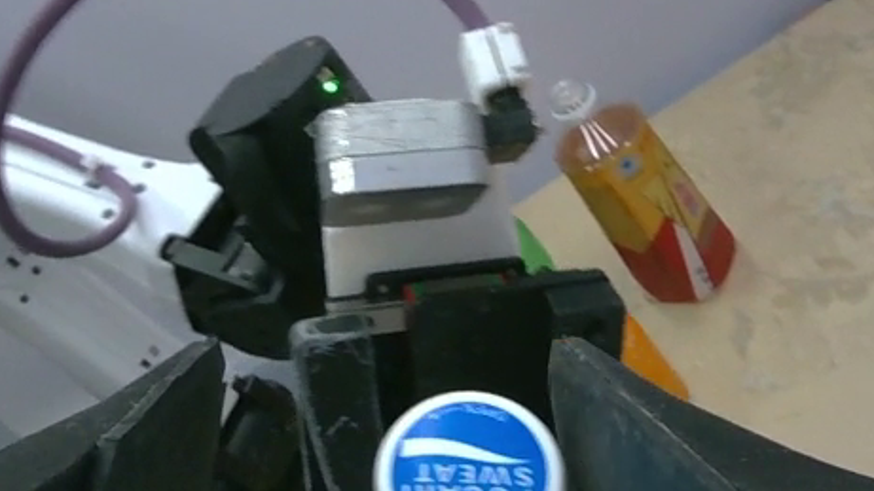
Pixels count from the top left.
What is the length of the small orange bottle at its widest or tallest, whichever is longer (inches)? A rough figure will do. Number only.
7
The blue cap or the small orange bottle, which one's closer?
blue cap
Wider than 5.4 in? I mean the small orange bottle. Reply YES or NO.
NO.
